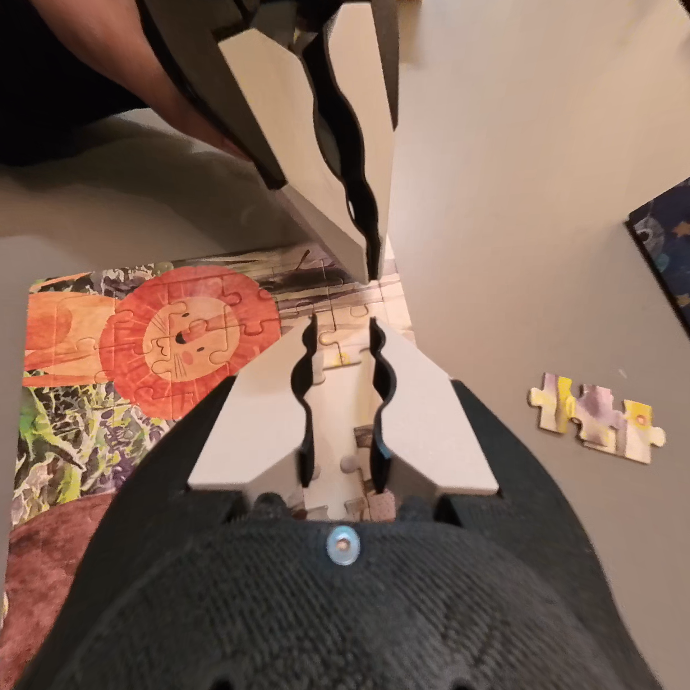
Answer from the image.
Question: Tell me the distance from the viewpoint to the surface at 126,70. I need it in millimeters.
Answer: 109

Question: What distance is the surface at 403,290 from the camera at in millimeters?
Answer: 177

Question: Is the surface at 146,312 at less than 300 millimetres from the camera?
Answer: yes

Question: What is the depth value of the surface at 405,178 in millimeters?
Answer: 198

